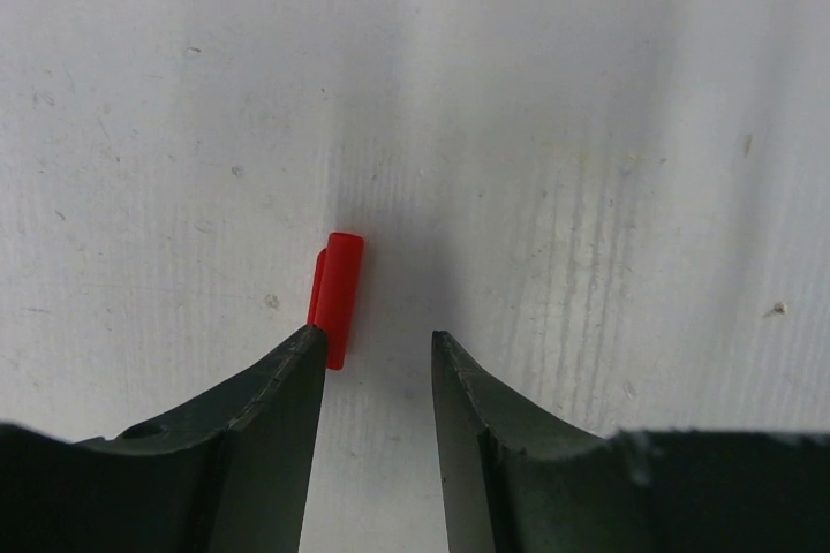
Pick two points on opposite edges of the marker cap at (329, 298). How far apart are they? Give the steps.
Real span ≈ 1.4 cm
Edge pixels: (311, 296), (355, 303)
Span in pixels = √((355 − 311)² + (303 − 296)²) = 45 px
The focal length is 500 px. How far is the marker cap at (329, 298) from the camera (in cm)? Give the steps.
Distance = focal length × real span ÷ span in pixels = 500 × 1.4 ÷ 45 = 15.6 cm
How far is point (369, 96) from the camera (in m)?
0.149
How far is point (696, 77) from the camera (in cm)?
13.9
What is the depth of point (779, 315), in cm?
15.0
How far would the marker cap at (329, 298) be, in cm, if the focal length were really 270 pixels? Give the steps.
Distance = focal length × real span ÷ span in pixels = 270 × 1.4 ÷ 45 = 8.4 cm
